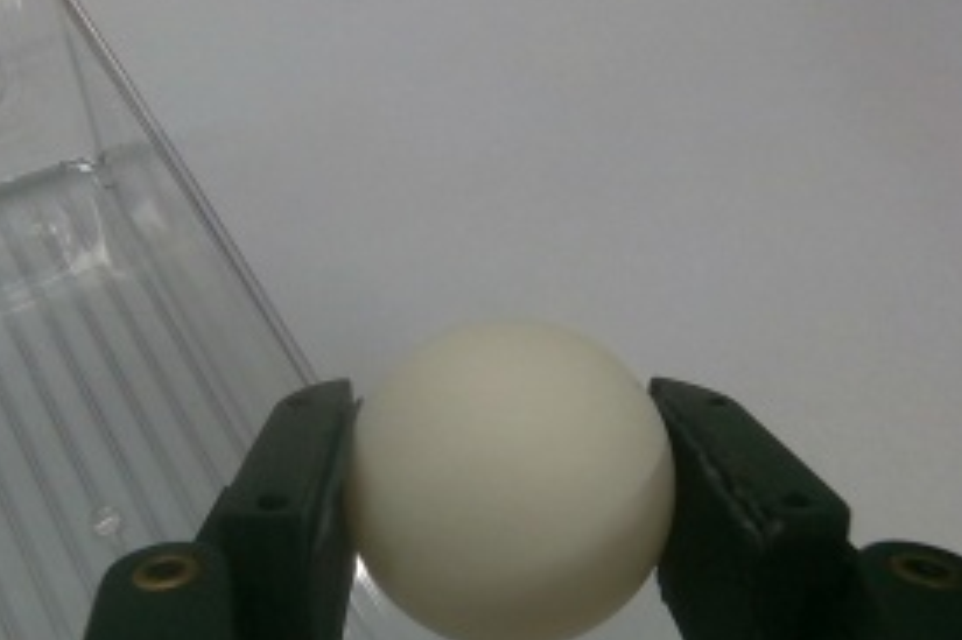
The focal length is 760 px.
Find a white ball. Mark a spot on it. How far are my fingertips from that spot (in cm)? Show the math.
Where the fingertips would meet: pixel (491, 446), depth ≈ 11.4 cm
White ball: pixel (512, 463), depth ≈ 7.1 cm
Forward = object depth − fingertip depth = 7.1 − 11.4 = -4.3 cm
Right of the fingertips ≈ -0.2 cm
Down from the fingertips ≈ -0.1 cm
Distance = √(forward² + right² + down²) = √((-4.3)² + (-0.2)² + (-0.1)²) = 4.3 cm
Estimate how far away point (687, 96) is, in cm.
31.7
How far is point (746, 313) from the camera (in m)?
0.27
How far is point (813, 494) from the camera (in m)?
0.06
